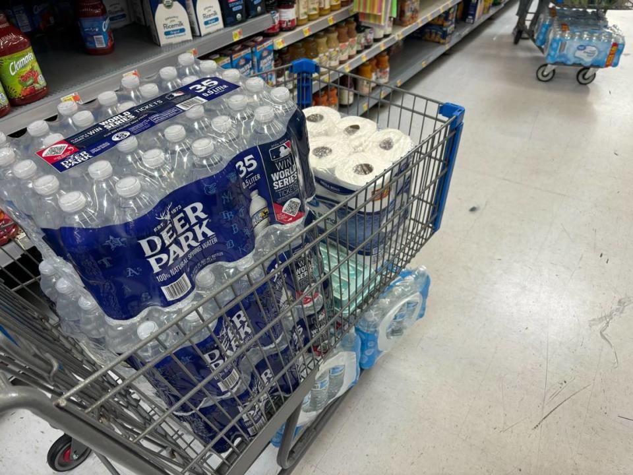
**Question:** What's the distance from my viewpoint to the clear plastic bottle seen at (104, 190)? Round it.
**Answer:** Its depth is about 0.66 metres.

